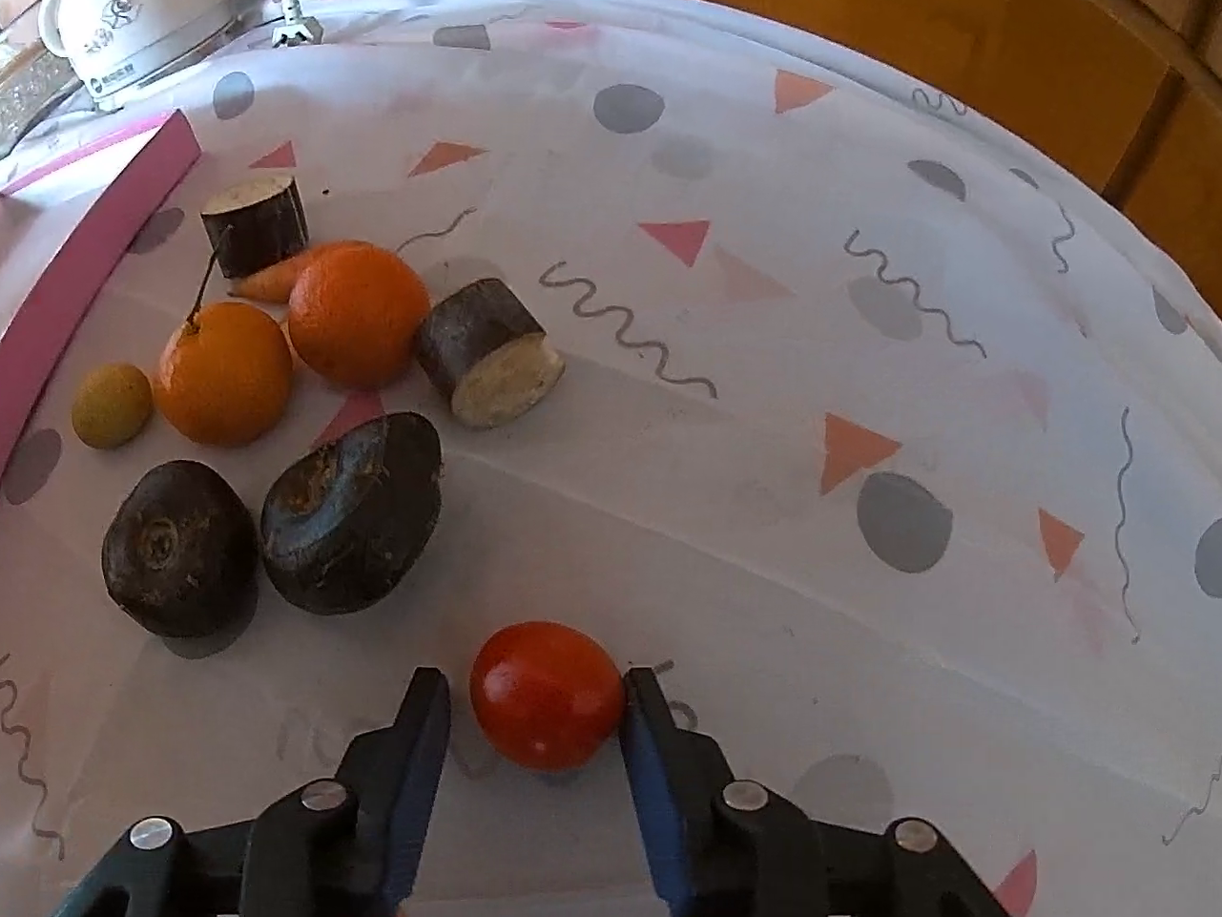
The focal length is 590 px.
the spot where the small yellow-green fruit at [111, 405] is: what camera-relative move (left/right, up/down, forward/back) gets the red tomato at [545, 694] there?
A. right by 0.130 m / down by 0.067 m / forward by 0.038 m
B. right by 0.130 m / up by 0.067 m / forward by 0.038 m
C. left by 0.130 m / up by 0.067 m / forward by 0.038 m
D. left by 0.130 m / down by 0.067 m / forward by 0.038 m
C. left by 0.130 m / up by 0.067 m / forward by 0.038 m
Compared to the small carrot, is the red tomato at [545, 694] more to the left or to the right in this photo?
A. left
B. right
B. right
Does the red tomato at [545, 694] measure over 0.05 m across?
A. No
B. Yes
A. No
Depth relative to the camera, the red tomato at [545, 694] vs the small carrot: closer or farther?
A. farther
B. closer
B. closer
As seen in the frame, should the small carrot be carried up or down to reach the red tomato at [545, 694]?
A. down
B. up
A. down
